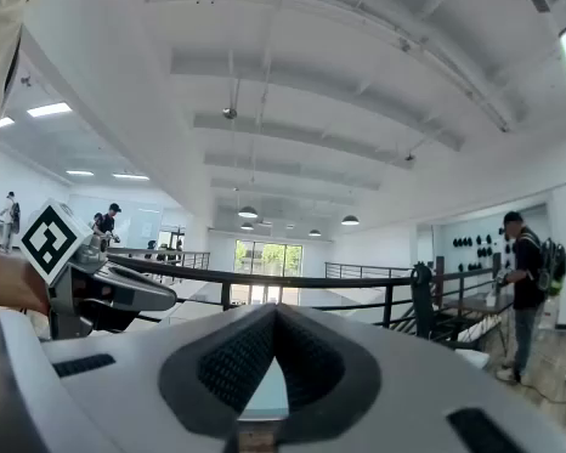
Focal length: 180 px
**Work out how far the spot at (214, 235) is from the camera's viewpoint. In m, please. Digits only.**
6.07

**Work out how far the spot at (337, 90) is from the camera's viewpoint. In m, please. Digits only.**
2.34

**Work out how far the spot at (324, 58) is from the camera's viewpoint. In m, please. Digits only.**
1.90

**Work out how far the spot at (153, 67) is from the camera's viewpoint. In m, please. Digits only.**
1.63

